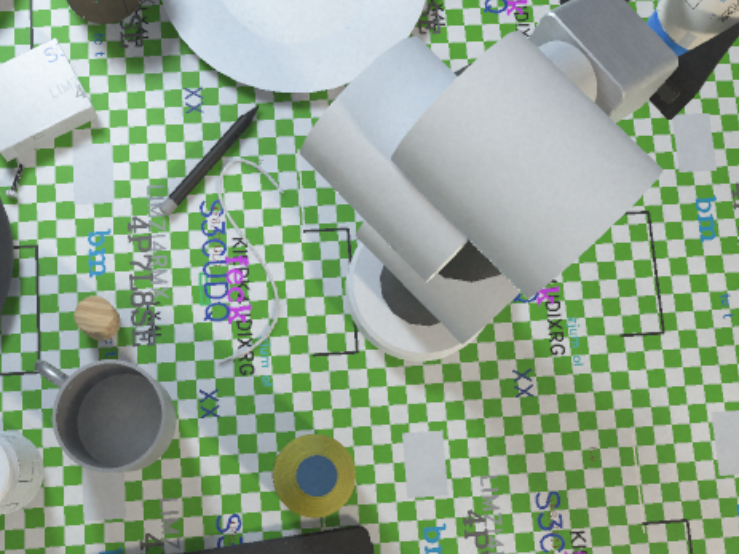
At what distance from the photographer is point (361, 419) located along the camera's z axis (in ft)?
2.88

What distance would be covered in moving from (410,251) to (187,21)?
1.443 ft

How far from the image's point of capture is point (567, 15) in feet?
2.18

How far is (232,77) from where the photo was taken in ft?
2.97

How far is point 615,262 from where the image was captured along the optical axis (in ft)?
3.04

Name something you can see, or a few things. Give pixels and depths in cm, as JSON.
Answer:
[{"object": "bottle", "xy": [313, 476], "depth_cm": 73.2}, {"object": "box", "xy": [31, 99], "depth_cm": 87.1}]

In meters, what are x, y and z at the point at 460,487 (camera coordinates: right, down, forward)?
(0.079, 0.182, 0.874)

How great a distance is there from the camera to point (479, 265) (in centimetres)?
62.8

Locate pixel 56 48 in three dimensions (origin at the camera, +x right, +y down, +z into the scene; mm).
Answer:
(-277, -202, 882)

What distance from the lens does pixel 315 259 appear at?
2.949 ft

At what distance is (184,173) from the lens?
90.2cm

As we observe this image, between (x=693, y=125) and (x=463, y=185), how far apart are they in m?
0.51

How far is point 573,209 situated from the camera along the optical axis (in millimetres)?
508
